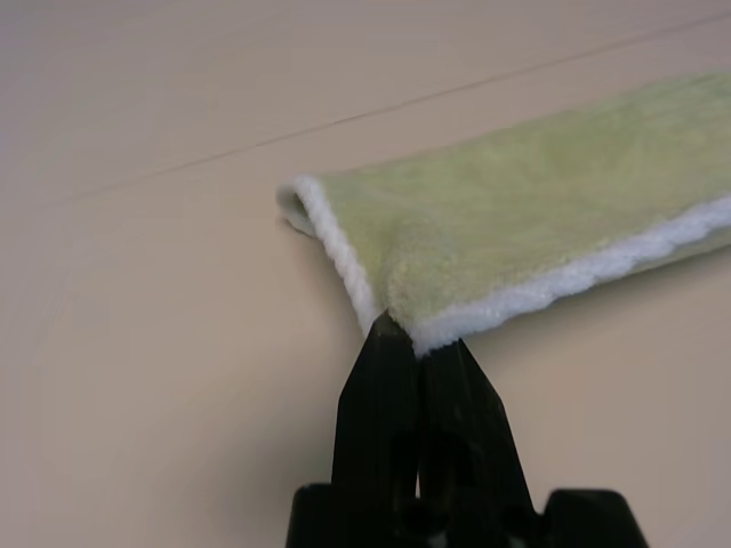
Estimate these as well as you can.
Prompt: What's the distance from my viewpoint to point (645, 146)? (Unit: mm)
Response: 214 mm

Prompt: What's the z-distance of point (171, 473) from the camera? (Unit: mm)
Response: 177 mm

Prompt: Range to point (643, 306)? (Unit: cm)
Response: 20.7 cm

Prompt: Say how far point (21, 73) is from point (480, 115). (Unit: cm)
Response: 42.8 cm

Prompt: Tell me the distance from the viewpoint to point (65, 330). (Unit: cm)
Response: 22.6 cm

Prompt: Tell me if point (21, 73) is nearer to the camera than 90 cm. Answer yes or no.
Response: yes

